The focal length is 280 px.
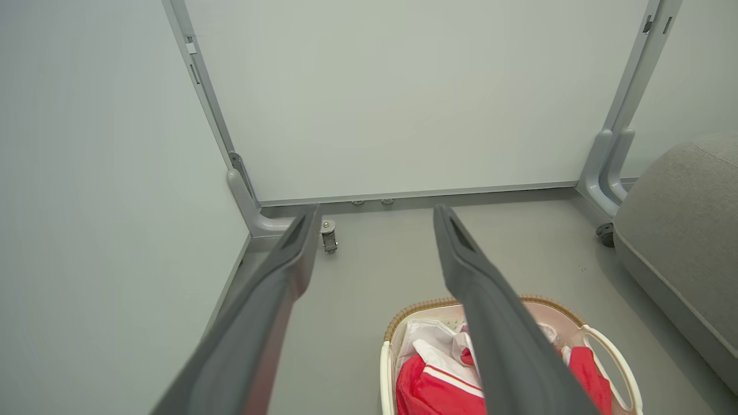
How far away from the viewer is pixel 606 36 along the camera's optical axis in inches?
23.20

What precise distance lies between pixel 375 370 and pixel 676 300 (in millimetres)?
540

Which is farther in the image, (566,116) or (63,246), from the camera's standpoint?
(566,116)

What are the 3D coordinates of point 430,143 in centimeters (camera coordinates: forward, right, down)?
(71.7, 15.3, -13.9)

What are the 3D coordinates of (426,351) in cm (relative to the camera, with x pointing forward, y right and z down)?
(40.1, 8.0, 22.2)

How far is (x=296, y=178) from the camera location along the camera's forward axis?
2.491ft

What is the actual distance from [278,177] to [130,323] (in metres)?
0.47

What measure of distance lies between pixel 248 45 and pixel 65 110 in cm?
37.7

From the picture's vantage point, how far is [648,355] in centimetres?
48.2

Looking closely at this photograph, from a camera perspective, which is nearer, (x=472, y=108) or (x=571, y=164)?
(x=472, y=108)

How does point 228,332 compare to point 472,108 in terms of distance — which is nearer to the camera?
point 228,332

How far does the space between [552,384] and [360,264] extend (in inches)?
26.06

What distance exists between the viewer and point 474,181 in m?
0.79

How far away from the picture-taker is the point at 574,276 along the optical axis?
632 mm

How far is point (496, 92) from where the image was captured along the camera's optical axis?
0.65 m

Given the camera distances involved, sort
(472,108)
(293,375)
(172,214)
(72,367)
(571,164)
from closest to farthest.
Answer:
(72,367) → (172,214) → (293,375) → (472,108) → (571,164)

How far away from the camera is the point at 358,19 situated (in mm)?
552

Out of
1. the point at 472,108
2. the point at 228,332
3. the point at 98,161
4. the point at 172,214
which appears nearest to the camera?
the point at 228,332

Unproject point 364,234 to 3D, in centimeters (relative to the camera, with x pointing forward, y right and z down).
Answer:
(78.6, -1.5, 10.4)

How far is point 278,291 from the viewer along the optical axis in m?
0.07

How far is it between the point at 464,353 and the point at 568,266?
0.42 meters

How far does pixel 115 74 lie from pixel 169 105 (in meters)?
0.10

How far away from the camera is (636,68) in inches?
24.96
